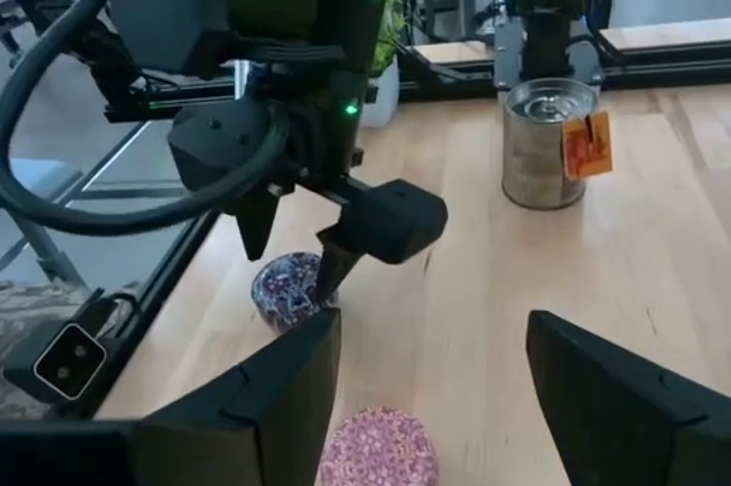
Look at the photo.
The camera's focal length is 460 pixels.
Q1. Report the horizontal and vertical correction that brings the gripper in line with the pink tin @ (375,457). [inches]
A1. 0.9 inches left; 5.1 inches down

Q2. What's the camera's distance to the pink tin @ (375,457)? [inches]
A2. Around 9.4 inches

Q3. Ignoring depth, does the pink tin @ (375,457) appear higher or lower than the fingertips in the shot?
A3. Lower

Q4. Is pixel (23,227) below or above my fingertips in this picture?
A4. Above

